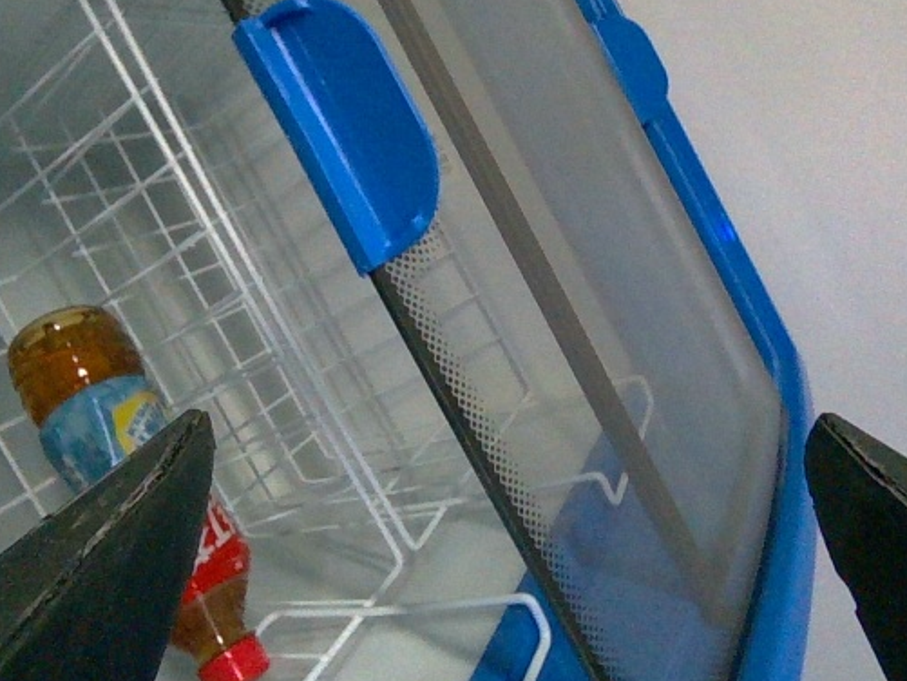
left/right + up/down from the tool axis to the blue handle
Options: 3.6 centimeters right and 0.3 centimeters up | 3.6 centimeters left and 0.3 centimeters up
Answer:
3.6 centimeters left and 0.3 centimeters up
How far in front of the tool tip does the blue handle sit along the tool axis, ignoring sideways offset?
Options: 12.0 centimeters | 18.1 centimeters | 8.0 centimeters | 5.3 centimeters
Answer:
12.0 centimeters
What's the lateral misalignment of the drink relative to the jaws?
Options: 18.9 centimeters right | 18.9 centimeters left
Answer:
18.9 centimeters left
